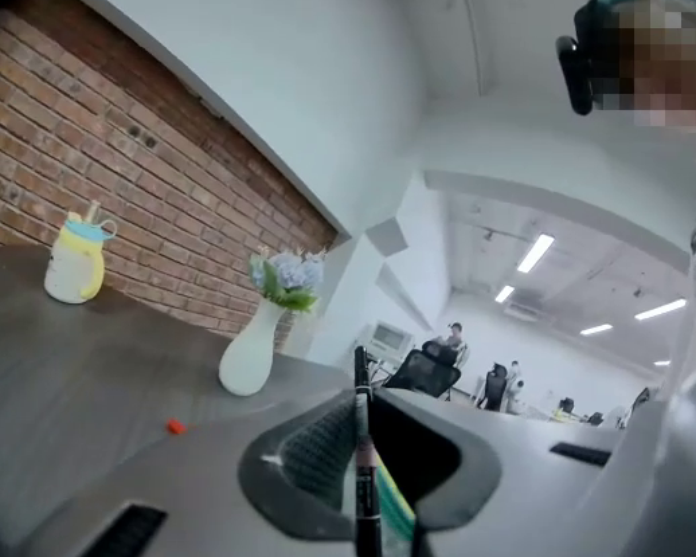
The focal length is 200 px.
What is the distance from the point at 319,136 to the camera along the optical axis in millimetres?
883

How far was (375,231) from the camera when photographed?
4.376ft

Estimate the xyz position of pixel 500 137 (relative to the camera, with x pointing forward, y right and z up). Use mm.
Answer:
(1162, 1147, 1123)

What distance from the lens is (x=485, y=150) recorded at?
1193 millimetres

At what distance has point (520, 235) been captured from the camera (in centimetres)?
264.8

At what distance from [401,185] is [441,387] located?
1.539 metres

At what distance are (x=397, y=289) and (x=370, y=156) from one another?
1.629m

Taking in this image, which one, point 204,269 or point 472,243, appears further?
point 472,243

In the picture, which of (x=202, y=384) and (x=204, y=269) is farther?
(x=204, y=269)

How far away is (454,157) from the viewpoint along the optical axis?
1.301m

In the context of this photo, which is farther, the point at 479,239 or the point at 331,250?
the point at 479,239

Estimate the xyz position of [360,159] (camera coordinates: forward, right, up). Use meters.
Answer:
(1.164, 0.070, 0.740)

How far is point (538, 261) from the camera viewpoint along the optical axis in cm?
284.2

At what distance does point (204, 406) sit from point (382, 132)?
163.6 centimetres

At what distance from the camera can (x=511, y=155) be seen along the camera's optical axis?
1.087 meters

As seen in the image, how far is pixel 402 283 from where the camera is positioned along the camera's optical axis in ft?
7.584

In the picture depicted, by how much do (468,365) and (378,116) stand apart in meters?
5.547

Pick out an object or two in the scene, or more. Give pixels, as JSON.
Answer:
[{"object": "dark pen", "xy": [362, 487]}]
